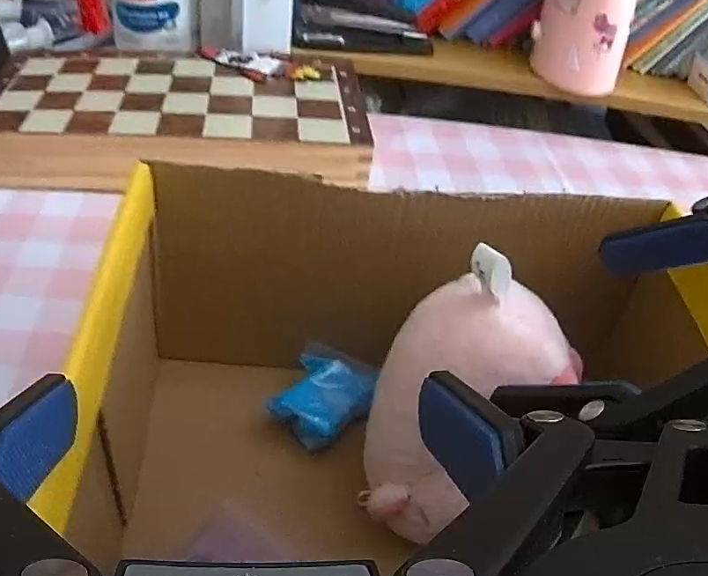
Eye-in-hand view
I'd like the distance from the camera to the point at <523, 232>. The point at <523, 232> is at a depth of 0.27 metres.
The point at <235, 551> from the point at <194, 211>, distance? The point at <194, 211> lies at a distance from the point at <235, 551> of about 0.14 metres.
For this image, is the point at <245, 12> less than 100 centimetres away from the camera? Yes.
